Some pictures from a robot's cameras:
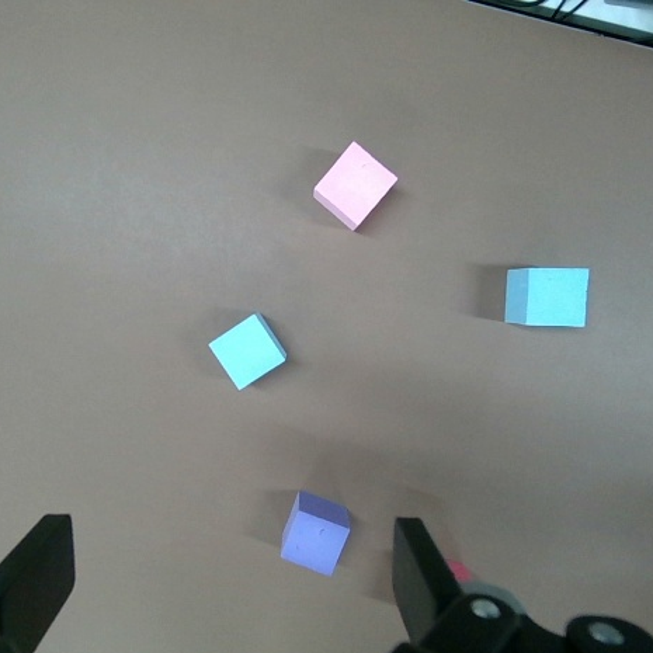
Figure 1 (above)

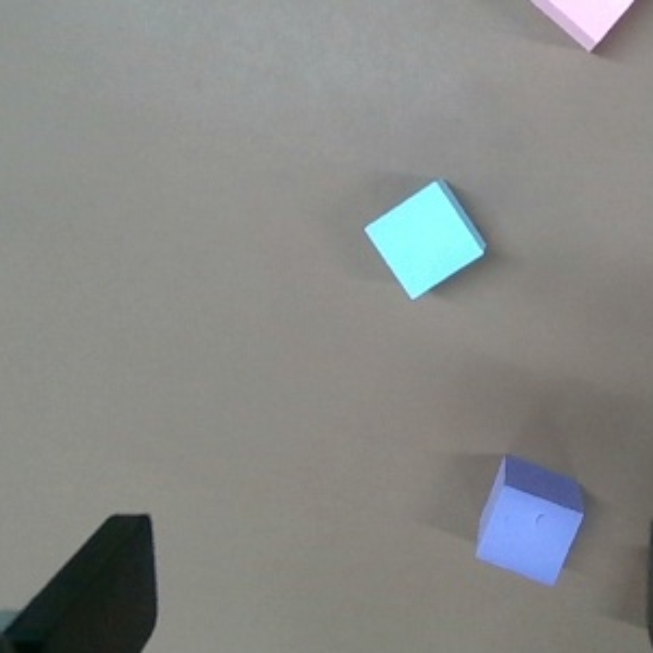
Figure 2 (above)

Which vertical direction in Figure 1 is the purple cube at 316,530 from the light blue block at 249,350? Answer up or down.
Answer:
Down
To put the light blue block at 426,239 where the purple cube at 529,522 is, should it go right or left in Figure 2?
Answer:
Right
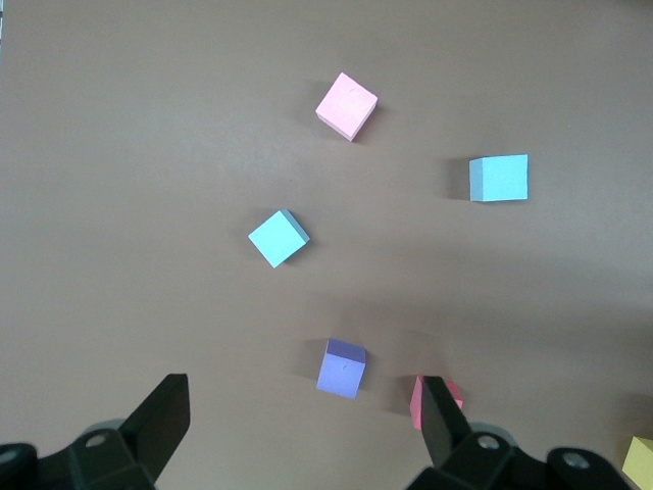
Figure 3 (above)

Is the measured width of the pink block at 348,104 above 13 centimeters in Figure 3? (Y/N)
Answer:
N
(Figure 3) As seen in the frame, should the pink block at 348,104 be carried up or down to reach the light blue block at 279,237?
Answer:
Down
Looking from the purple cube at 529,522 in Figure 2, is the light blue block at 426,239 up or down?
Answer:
Up
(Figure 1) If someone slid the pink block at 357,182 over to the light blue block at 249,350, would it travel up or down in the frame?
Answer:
Down
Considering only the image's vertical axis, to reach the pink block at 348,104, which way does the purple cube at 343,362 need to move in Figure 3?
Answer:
Up
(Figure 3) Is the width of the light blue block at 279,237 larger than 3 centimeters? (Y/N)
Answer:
Y
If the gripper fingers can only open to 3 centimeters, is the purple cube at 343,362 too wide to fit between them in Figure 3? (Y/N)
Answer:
Y
